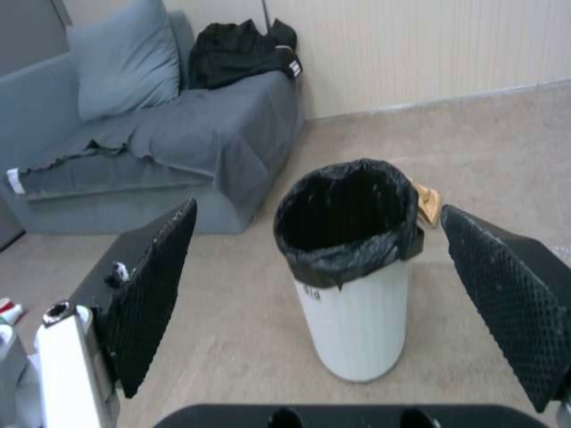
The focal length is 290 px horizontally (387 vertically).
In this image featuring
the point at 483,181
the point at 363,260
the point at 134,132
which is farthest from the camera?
the point at 134,132

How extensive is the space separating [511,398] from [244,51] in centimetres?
130.4

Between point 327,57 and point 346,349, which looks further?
point 327,57

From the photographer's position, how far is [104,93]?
4.782 ft

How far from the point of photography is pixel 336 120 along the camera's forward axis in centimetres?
145.2

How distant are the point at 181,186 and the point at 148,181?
0.408ft

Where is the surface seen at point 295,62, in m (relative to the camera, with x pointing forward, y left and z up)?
(1.339, -0.043, 0.534)

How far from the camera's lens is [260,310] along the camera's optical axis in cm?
75.7

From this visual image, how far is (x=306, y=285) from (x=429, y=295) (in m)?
0.335

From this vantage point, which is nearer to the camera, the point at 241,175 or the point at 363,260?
the point at 363,260

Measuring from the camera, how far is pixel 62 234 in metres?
1.452

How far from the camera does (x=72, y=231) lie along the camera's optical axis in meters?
1.408

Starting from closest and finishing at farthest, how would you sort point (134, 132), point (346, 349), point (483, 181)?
point (346, 349) → point (483, 181) → point (134, 132)

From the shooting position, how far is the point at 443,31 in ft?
3.903

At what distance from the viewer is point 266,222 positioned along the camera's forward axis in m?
1.028

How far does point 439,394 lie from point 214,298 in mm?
580

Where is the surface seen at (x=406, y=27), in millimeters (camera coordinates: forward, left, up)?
(1229, -508, 605)

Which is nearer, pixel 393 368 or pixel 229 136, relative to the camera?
pixel 393 368

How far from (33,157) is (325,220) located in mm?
1517

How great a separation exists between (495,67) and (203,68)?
1.266 m

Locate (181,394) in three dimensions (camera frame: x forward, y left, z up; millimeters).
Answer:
(647, 236, -297)

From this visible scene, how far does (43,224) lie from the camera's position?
4.858ft

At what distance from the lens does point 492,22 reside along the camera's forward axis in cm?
112.5
